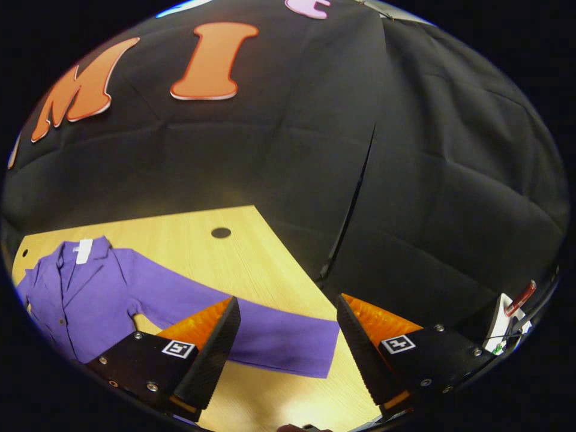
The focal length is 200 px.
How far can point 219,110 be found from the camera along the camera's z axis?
1.236 feet

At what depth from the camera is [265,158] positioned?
52.9 centimetres

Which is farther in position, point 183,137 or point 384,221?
point 384,221

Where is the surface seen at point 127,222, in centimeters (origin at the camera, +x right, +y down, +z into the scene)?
(-50.4, 1.8, 45.0)

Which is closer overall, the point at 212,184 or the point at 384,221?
the point at 212,184

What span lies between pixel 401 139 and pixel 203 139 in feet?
1.972

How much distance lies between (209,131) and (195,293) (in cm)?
41.3

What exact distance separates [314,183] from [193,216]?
41.7cm

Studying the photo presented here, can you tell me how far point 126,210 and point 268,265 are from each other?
47.3 cm

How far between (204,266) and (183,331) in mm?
303

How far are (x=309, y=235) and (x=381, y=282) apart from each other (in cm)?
37.8

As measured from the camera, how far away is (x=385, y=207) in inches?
24.29

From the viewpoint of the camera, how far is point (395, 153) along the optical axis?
0.542 meters

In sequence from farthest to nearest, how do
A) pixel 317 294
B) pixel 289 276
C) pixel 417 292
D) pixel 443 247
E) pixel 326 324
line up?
pixel 417 292 → pixel 443 247 → pixel 289 276 → pixel 317 294 → pixel 326 324

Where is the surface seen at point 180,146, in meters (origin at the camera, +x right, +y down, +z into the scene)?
(-0.266, -0.199, 0.397)

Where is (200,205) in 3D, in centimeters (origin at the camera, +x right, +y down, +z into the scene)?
(-27.4, -3.9, 55.6)

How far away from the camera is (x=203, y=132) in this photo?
15.73 inches

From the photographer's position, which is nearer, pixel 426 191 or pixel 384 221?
pixel 426 191

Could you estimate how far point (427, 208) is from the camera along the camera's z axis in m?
0.513

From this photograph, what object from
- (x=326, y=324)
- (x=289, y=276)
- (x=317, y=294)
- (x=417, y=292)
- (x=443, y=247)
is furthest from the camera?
(x=417, y=292)

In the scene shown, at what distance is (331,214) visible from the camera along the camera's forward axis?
746mm

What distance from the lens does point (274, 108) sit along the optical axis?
432 millimetres

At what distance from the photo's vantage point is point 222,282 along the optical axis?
32.4 cm
